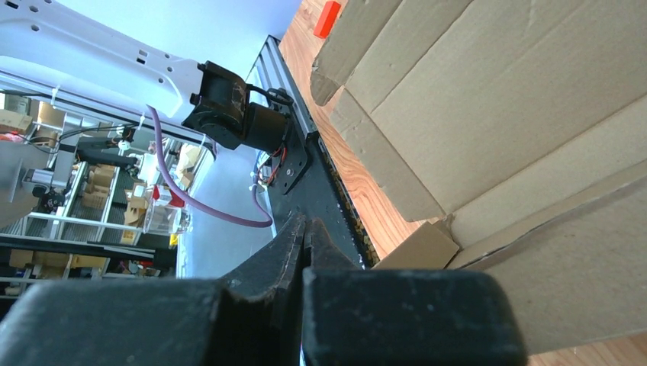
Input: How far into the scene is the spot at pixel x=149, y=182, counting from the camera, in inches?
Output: 52.2 in
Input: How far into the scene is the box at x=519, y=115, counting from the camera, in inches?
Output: 7.9 in
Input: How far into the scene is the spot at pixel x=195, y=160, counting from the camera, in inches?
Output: 38.3 in
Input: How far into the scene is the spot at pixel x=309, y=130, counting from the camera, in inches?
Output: 17.7 in
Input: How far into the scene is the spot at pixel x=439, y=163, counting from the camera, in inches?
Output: 9.5 in
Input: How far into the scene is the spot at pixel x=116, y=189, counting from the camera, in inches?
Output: 132.2 in
